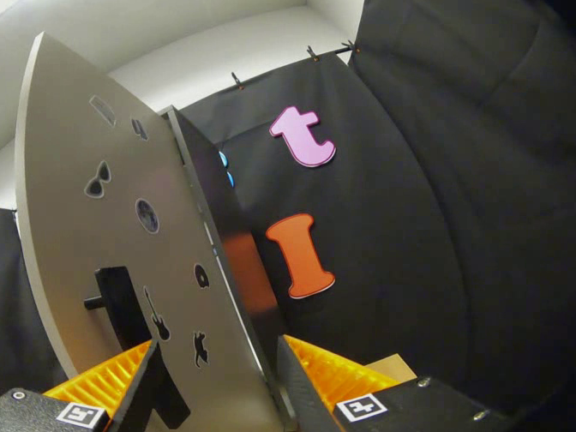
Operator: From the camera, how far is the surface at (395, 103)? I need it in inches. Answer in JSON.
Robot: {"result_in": 38.9}
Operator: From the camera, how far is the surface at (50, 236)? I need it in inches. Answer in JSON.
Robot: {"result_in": 4.9}
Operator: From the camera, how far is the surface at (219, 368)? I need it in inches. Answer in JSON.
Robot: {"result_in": 10.6}
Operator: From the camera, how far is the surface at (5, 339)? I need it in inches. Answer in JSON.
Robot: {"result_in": 20.4}
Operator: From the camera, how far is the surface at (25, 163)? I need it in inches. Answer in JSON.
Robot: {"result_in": 4.6}
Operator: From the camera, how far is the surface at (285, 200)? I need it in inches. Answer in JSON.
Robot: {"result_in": 36.5}
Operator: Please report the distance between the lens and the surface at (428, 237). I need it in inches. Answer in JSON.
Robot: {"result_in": 35.0}
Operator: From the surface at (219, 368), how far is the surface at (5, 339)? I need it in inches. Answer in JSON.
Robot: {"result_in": 42.6}
